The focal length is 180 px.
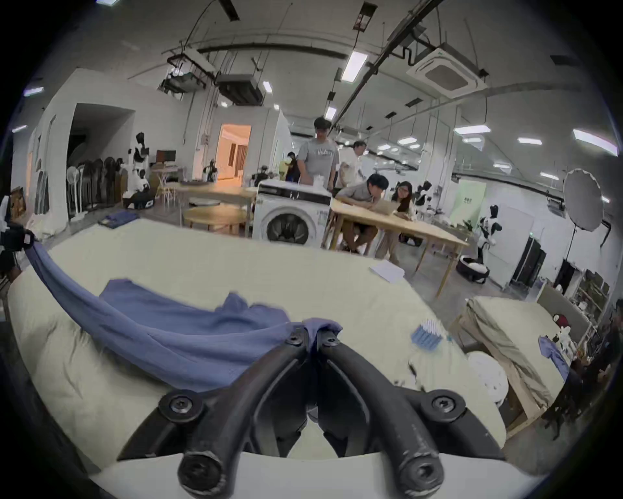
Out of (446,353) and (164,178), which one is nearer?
(446,353)

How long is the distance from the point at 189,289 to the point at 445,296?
8.690ft

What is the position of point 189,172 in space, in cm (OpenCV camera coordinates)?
(-387.8, -246.0, 471.4)

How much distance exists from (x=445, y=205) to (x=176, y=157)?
9.065m

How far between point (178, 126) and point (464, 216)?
8.484 m

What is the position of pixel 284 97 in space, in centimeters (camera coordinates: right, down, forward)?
(-115.0, -650.2, 612.3)

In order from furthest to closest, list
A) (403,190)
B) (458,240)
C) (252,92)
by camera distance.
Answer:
1. (252,92)
2. (403,190)
3. (458,240)

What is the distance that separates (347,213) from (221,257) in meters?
1.028

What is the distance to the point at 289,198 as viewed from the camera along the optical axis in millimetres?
1362

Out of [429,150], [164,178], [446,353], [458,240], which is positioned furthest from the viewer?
[429,150]

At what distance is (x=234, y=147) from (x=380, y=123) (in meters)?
6.614

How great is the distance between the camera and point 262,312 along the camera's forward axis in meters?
0.459

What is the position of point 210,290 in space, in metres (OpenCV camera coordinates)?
(-0.326, 0.132, 0.528)

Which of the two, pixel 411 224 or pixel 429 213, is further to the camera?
pixel 429 213

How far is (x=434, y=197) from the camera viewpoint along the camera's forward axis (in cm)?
528.9

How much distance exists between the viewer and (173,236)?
2.645ft

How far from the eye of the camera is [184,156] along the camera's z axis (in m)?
4.479

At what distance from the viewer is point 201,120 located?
13.722ft

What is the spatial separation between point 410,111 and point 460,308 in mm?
8040

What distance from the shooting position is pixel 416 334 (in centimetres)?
50.1

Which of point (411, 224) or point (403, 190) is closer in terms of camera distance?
point (411, 224)

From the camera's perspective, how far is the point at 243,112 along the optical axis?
186.95 inches

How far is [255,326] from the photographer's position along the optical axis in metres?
0.408
